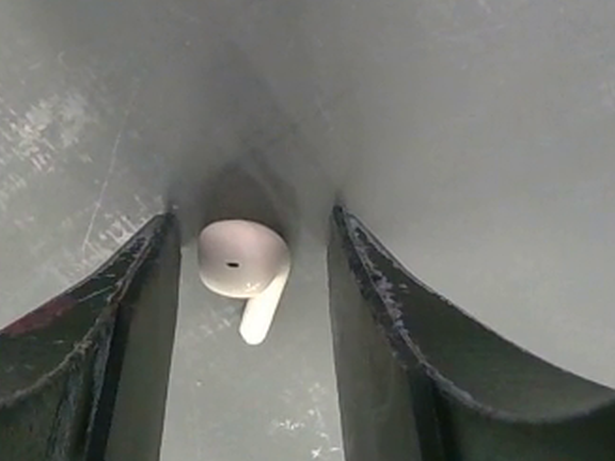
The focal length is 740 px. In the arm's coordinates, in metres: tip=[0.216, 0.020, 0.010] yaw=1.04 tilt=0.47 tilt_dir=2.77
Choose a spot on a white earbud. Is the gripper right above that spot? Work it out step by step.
White earbud: pixel (241, 253)
Spot straight below the gripper: (254, 228)
Error right in the picture ~ -0.002 m
Error up in the picture ~ -0.002 m
Picture right, in the arm's axes = (cos(yaw), sin(yaw)) = (cos(1.04), sin(1.04)) = (0.506, 0.862)
Picture up, in the arm's axes = (-sin(yaw), cos(yaw)) = (-0.862, 0.506)
Move = error right * picture right + error up * picture up = -0.002 * (0.506, 0.862) + (-0.002) * (-0.862, 0.506) = (0.001, -0.003) m
New position = tip + move = (0.216, 0.020) + (0.001, -0.003) = (0.217, 0.017) m
Distance to move = sqrt(0.001**2 + (-0.003)**2) = 0.003 m
Lined up (within 0.02 m)? 0.003 < 0.02, so yes
